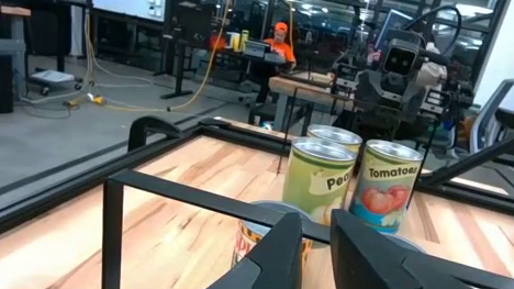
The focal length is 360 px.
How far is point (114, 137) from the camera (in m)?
3.150
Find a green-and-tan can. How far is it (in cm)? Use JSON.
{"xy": [320, 164], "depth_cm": 33.9}
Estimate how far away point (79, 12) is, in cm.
421.4
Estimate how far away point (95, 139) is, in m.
3.035
